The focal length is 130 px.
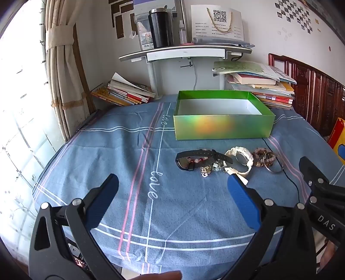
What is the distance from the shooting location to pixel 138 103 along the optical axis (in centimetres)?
58.8

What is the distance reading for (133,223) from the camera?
0.596 feet

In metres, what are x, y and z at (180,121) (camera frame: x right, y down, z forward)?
(0.020, -0.038, 0.315)

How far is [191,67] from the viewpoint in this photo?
0.618 meters

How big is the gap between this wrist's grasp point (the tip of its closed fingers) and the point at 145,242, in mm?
136

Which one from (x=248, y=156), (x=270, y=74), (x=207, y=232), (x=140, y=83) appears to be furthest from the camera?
(x=140, y=83)

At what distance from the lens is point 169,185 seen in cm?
24.3

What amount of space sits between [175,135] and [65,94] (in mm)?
455

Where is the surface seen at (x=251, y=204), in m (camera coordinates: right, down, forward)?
(0.050, 0.043, 0.065)

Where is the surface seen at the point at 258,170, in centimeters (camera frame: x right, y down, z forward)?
(18.5, 7.3, 23.6)

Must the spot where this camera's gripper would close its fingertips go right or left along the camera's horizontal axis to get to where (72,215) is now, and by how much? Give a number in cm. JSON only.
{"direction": "left", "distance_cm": 5.7}

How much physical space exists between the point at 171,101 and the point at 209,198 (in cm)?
49.4

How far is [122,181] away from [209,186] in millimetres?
178

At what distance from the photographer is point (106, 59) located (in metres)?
0.595

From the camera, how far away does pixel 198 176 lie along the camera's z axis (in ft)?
0.826

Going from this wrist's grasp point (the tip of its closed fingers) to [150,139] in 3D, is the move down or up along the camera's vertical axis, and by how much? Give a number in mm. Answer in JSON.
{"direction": "up", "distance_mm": 26}

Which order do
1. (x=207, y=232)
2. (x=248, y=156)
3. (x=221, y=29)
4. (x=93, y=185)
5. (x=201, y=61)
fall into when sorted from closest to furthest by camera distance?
(x=207, y=232) → (x=248, y=156) → (x=93, y=185) → (x=221, y=29) → (x=201, y=61)

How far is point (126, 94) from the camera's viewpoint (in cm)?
56.8

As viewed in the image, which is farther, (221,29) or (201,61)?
(201,61)

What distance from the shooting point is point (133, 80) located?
0.672 metres

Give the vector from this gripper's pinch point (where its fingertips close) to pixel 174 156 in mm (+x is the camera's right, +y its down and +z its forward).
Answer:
(5, 10, 178)

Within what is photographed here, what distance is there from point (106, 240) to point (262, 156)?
36.4 cm

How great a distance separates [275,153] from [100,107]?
75.6 centimetres

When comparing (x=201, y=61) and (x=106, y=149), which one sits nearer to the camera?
(x=106, y=149)

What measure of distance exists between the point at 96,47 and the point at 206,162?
80.9 cm

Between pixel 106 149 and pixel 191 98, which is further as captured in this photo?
pixel 191 98

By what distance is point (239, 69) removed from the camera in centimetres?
37.8
